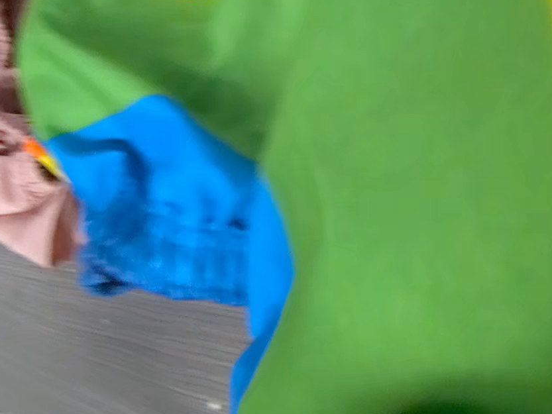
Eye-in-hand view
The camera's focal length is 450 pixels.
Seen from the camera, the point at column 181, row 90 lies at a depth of 184 mm.
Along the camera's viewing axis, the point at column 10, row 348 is 440 mm out.
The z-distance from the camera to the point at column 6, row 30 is 339 mm.
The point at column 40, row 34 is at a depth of 195 mm.
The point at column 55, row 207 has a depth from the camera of 320 mm.
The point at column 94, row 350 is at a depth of 353 mm.
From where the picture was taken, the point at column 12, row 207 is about 347 mm away.
